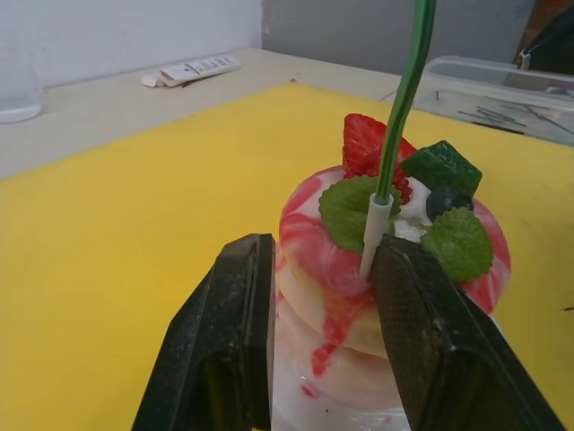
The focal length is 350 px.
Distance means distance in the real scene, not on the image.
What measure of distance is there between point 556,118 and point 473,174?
0.398 m

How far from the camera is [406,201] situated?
0.096 m

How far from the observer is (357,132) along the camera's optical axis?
11.8 cm

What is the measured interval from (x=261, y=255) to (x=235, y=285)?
0.042 ft

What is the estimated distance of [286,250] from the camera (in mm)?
105

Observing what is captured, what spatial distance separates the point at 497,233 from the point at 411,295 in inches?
2.03

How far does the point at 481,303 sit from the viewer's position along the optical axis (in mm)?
90

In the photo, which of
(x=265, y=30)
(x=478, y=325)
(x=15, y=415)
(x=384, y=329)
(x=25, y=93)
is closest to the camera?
(x=478, y=325)

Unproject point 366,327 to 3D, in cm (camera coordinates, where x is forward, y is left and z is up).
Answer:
(9.4, -2.1, -2.9)

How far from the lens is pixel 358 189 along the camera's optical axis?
9.7 centimetres

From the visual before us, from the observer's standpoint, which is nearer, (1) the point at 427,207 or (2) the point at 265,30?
(1) the point at 427,207

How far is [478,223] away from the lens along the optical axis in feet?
0.292

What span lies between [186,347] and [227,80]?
20.89 inches

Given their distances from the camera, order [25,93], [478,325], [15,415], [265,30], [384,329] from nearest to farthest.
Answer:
[478,325], [384,329], [15,415], [25,93], [265,30]

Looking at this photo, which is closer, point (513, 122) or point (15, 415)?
point (15, 415)

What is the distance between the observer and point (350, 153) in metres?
0.113

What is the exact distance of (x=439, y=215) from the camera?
91 mm

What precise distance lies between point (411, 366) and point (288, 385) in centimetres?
6.6

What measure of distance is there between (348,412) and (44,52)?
1.743ft

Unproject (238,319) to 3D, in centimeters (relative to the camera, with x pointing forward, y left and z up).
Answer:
(6.1, 0.9, -1.8)

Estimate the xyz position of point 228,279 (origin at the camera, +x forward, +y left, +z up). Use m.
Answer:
(0.069, 0.012, -0.012)

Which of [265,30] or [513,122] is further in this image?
[265,30]

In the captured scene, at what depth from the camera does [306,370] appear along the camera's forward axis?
120 millimetres
